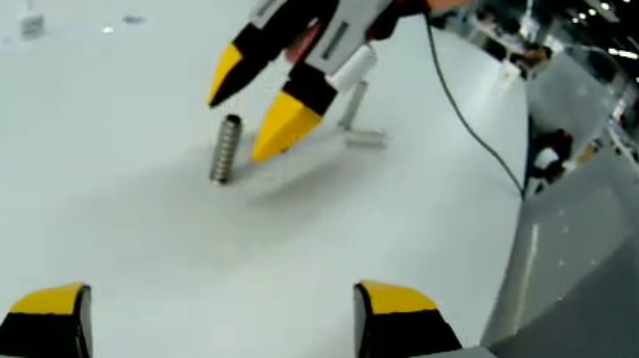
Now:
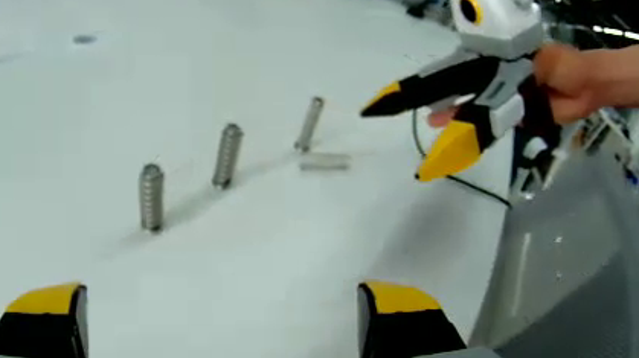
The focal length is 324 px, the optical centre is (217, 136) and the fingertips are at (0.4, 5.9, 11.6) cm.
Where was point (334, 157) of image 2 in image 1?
[376, 136]
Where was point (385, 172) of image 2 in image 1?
[419, 152]
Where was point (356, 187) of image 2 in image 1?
[392, 165]
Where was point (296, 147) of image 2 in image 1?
[339, 125]
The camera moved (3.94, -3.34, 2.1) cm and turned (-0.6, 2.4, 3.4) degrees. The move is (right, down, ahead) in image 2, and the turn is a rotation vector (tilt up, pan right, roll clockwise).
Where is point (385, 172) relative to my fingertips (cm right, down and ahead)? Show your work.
Same point in image 1: (419, 152)
Lens distortion: too large to triangulate
Estimated depth ~ 30.6 cm
Right of the camera ~ 17.6 cm
Down from the camera ~ 3.8 cm
From the fingertips = (right, down, depth) - fingertips = (17.6, 3.8, 30.6) - (0.4, 5.9, 11.6) = (17.2, -2.1, 19.0) cm
Is that point where the fingertips would close? no
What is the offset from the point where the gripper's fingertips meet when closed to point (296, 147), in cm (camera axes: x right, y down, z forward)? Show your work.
Same point in image 1: (339, 125)
Lens distortion: small
With the camera's turn undone = (339, 125) rotated by (0.6, -2.4, -3.4) degrees = (323, 115)
Disparity in y = 115 - 147 = -32 px
Pixels from centre = 115 - 136 = -21 px
Depth = (focal length * move down - pixels from centre * move ahead) / disparity = (324 * (-3.34) - (-21) * 2.1) / (-32) = (-1082.16 - (-44.1)) / (-32) = -1038.06 / (-32) = 32.4 cm
Right of the camera ~ 8.1 cm
Down from the camera ~ 1.1 cm
From the fingertips = (right, down, depth) - fingertips = (8.1, 1.1, 32.4) - (0.4, 5.9, 11.6) = (7.7, -4.8, 20.8) cm
Is that point where the fingertips would close? no
